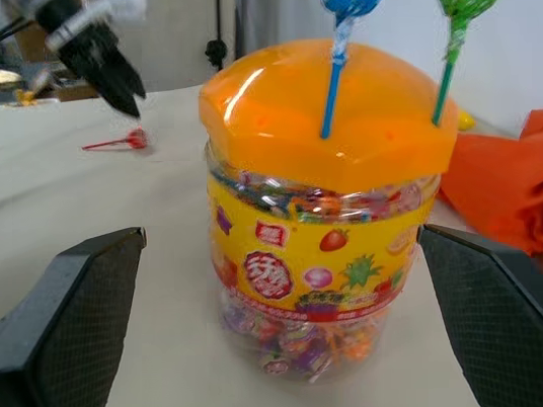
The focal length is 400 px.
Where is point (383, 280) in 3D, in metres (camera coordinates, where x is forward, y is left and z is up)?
(0.233, -0.065, -0.046)

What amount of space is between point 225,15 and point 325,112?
97.7 cm

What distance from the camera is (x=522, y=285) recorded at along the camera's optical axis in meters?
0.067

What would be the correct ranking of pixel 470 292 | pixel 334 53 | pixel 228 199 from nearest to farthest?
1. pixel 470 292
2. pixel 334 53
3. pixel 228 199

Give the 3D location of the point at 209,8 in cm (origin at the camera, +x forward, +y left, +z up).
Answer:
(101.4, 16.0, 49.8)

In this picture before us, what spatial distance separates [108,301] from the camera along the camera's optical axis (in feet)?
0.254

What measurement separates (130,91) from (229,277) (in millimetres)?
264

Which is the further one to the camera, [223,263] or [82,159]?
[82,159]

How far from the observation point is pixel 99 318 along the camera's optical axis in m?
0.072

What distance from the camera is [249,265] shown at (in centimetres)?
23.2

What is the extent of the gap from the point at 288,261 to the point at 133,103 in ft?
0.964

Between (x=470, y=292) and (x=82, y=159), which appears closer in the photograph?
(x=470, y=292)

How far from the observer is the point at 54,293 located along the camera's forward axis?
0.065 meters

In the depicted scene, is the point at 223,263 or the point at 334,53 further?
the point at 223,263

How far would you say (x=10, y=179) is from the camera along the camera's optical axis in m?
0.460

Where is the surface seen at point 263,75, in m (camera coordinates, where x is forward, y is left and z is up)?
(0.211, 0.004, 0.068)

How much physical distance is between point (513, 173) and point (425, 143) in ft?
0.994

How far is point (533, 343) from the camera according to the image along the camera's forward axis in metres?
0.062

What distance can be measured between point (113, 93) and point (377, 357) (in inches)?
13.71

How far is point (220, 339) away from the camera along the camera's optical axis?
1.010 ft

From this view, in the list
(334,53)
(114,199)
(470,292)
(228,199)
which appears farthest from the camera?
(114,199)

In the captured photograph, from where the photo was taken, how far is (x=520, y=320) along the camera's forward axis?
65mm

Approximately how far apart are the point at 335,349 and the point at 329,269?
8.4 cm
